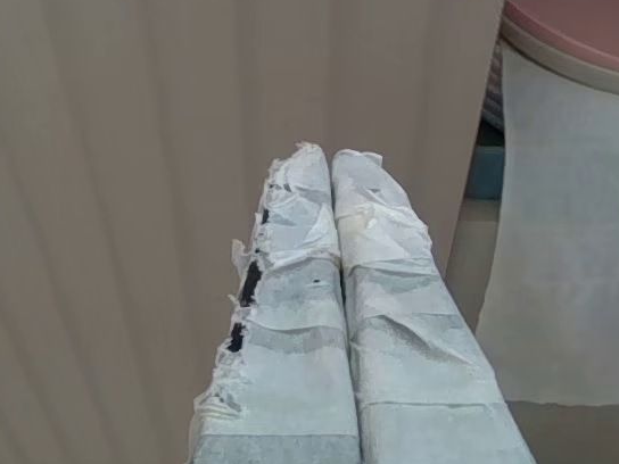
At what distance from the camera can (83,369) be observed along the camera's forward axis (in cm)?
51.9

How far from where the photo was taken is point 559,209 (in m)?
0.441

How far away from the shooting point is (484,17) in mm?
328

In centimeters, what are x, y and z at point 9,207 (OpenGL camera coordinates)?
(-16.9, 1.4, -40.8)

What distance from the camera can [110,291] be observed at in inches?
18.11

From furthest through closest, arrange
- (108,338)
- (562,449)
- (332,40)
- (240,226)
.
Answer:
1. (562,449)
2. (108,338)
3. (240,226)
4. (332,40)

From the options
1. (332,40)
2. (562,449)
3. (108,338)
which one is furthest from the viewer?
(562,449)

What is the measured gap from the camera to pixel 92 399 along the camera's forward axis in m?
0.548

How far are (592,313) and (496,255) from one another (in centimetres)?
8.6

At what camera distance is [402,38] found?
0.335 m

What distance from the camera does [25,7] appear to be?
0.320 m

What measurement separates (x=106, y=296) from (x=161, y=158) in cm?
12.3

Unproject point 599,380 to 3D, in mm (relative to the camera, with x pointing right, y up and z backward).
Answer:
(206, -106, -541)

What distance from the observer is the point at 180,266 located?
1.451ft

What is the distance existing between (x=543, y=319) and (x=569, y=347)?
0.037 meters

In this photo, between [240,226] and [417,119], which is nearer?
[417,119]

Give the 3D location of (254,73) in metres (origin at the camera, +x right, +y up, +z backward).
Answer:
(-0.026, 0.075, -0.347)

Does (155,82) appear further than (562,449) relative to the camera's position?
No

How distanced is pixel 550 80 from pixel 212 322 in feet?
0.837

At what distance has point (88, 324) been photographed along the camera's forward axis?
0.483 meters

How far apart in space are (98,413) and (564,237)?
0.359 m
